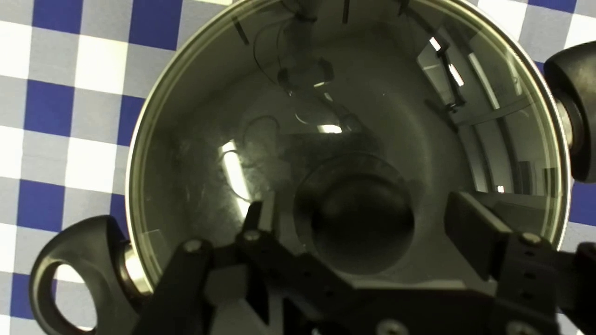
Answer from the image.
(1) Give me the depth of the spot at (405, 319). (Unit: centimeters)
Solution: That's 8.0 cm.
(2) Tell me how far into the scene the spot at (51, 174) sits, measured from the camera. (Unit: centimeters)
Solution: That's 29.9 cm.
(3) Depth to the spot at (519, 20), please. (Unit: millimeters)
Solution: It's roughly 291 mm from the lens.
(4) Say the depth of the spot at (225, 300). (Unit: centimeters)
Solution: Depth: 11.1 cm.
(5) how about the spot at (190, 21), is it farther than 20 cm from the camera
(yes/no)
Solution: Yes.
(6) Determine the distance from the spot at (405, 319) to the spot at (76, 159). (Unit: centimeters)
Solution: My estimate is 31.1 cm.
